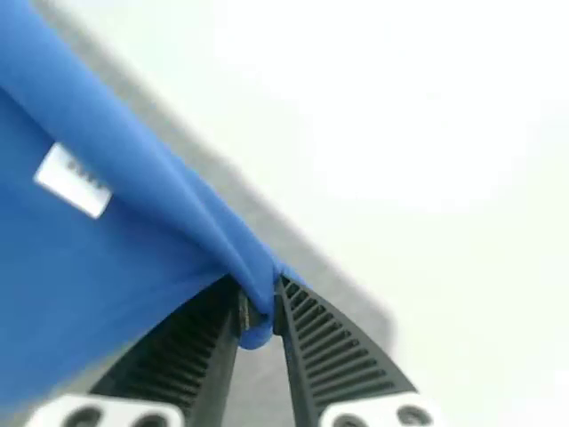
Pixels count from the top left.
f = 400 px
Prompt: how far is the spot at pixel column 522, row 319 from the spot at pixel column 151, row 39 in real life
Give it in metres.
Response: 0.604 metres

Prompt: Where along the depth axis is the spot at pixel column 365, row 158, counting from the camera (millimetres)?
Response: Roughly 514 millimetres.

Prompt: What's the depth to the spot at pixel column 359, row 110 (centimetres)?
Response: Approximately 47.8 centimetres.

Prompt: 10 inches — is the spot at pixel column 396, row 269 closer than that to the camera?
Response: no

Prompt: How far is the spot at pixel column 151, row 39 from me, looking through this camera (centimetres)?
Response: It's 46.1 centimetres away.

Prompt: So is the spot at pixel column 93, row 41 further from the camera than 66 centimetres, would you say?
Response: no

